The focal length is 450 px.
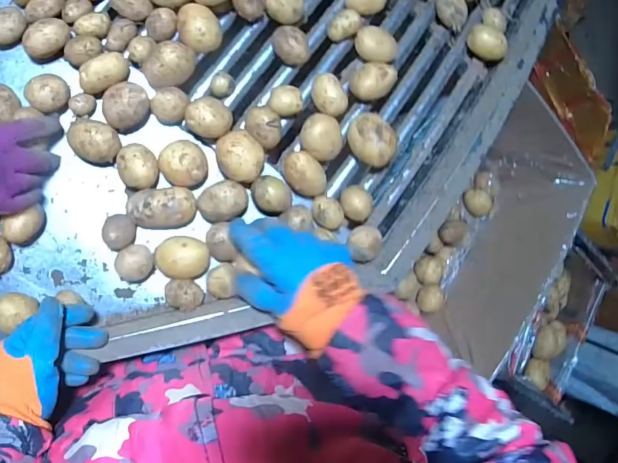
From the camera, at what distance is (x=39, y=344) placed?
0.336 metres

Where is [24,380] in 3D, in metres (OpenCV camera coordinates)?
(-0.246, 0.131, 0.322)

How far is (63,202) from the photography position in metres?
0.443

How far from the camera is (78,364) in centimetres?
37.9

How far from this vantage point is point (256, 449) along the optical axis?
0.632 ft

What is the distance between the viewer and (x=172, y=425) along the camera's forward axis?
0.209 meters

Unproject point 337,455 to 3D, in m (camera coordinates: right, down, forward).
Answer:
(0.021, 0.112, 0.210)

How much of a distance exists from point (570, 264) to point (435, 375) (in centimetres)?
69.5

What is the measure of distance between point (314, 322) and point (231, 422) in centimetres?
18.9

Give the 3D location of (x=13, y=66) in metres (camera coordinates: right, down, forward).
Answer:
(-0.315, -0.203, 0.405)

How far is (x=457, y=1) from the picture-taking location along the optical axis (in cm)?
51.7

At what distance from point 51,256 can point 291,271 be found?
26.8cm

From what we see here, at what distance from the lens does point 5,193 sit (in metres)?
0.354

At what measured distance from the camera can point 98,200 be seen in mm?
453

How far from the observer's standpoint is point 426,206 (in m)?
0.514
